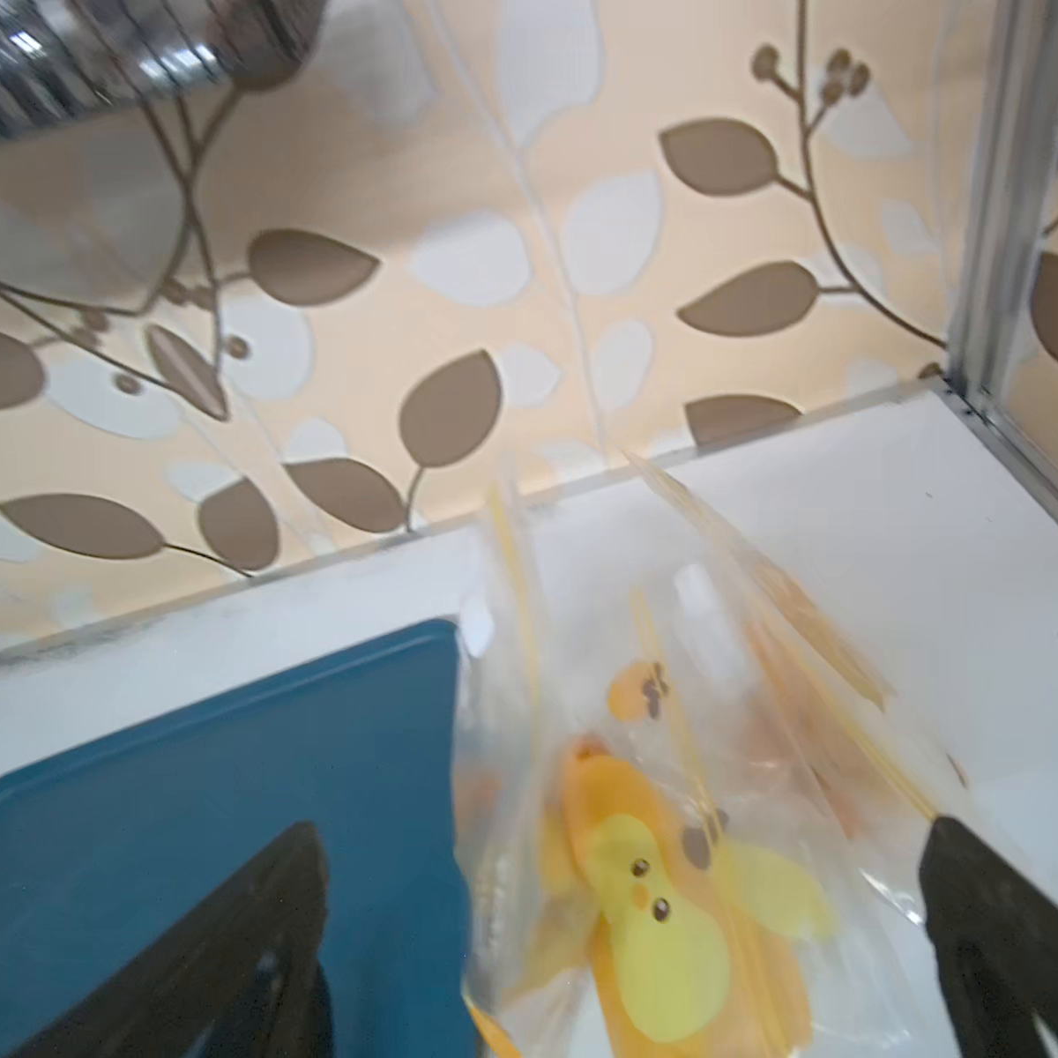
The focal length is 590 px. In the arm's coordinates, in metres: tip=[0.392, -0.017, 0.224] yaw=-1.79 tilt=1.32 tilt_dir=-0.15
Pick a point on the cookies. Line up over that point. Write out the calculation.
Cookies: at (637, 693)
Where the gripper would land: below the picture
Error right in the picture ≈ -0.042 m
Error up in the picture ≈ 0.165 m
Picture right, in the arm's axes = (cos(yaw), sin(yaw)) = (cos(-1.79), sin(-1.79)) = (-0.217, -0.976)
Picture up, in the arm's axes = (-sin(yaw), cos(yaw)) = (0.976, -0.217)
Move = error right × picture right + error up × picture up = -0.042 × (-0.217, -0.976) + 0.165 × (0.976, -0.217) = (0.170, 0.005) m
Goal = tip + move = (0.392, -0.017) + (0.170, 0.005) = (0.562, -0.012) m
Length of the move = √(0.170² + 0.005²) = 0.170 m
Lined up to begin with (within 0.02 m)? 0.170 ≥ 0.02, so no
